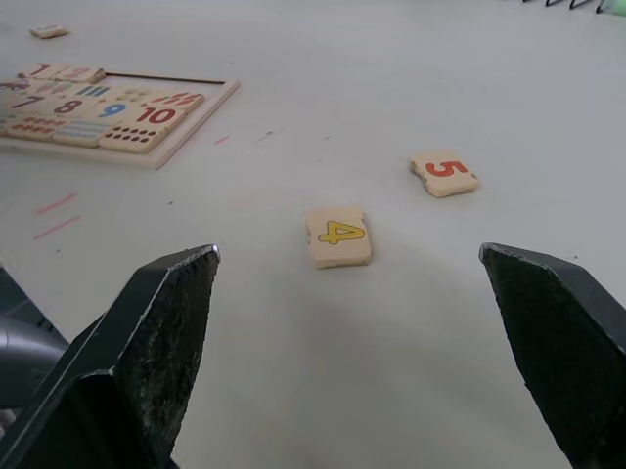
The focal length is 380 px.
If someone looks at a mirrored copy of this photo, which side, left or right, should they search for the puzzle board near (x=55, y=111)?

right

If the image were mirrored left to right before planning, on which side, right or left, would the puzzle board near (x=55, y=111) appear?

right

